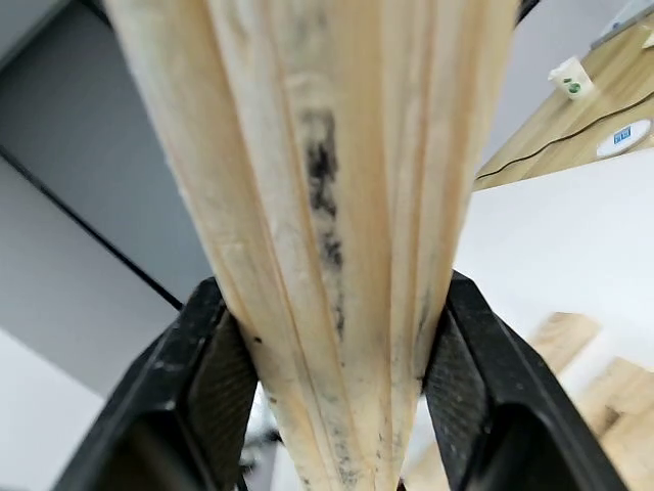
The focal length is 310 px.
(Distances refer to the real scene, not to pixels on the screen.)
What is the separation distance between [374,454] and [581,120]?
825 millimetres

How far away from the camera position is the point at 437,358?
7.0 cm

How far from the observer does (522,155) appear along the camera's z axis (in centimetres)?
77.8

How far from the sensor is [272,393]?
79mm

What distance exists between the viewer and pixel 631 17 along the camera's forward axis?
0.841 meters

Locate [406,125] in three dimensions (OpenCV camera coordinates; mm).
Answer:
(11, -20, 48)

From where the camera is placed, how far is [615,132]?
1.646 feet

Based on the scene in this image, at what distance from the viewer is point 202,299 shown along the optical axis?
2.63 inches

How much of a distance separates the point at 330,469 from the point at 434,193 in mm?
95

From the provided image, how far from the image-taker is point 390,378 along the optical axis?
0.073 m

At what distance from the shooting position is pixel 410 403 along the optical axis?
0.082 m

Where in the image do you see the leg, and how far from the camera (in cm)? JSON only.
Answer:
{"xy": [327, 154], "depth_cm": 4.9}

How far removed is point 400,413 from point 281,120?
0.077 m

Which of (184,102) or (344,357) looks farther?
(344,357)

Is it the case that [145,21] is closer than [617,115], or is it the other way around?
[145,21]

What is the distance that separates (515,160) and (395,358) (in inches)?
35.47

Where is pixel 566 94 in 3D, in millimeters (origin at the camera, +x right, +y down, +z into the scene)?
(591, -408, 782)
